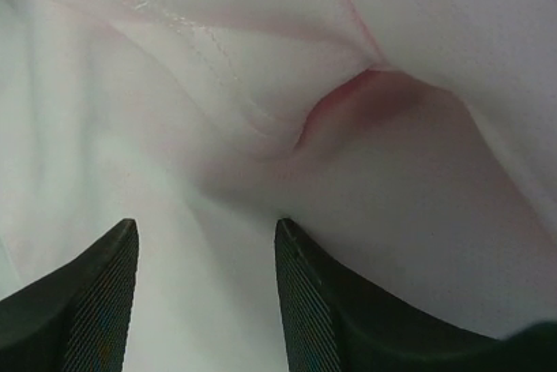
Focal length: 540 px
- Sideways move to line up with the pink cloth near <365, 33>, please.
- 3.0cm to the right
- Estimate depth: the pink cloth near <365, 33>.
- 9.8cm
